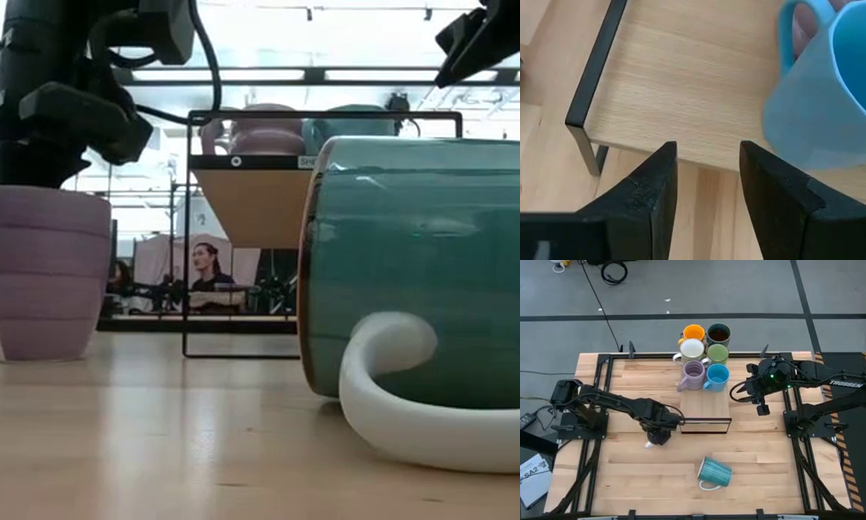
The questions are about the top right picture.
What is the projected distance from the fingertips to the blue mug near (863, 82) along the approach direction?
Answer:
0.102 m.
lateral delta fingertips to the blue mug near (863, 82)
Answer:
0.119 m to the right.
